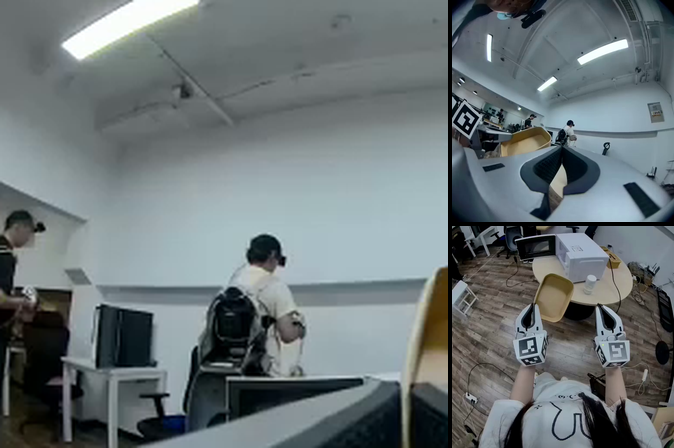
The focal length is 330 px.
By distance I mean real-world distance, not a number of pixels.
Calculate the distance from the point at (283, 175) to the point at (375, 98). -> 1.01 metres
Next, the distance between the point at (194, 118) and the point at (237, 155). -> 0.68 metres
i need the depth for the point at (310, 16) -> 2.21 metres
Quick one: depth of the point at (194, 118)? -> 3.48 metres
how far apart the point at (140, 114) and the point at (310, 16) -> 2.03 metres
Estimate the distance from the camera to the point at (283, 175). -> 2.77 metres
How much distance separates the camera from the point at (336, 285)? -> 2.31 metres
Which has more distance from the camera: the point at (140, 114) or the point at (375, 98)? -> the point at (140, 114)
